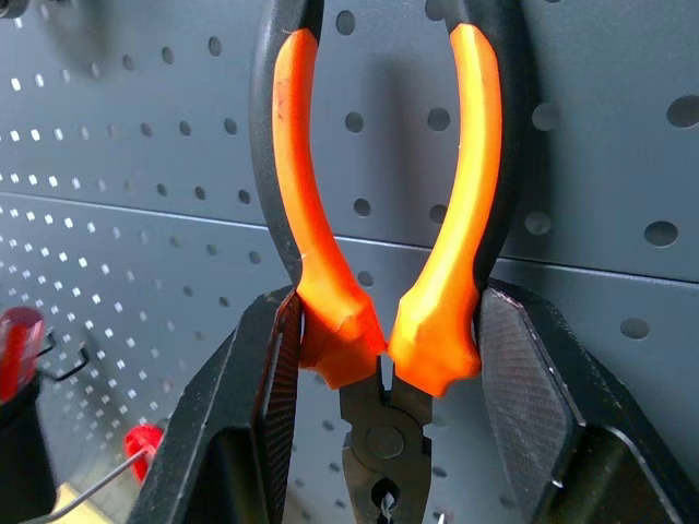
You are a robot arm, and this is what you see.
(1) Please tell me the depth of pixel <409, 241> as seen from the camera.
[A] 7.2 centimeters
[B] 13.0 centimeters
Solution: B
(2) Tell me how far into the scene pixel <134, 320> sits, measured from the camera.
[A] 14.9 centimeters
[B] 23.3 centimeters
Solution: B
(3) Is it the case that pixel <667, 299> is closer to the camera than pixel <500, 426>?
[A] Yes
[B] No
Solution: B
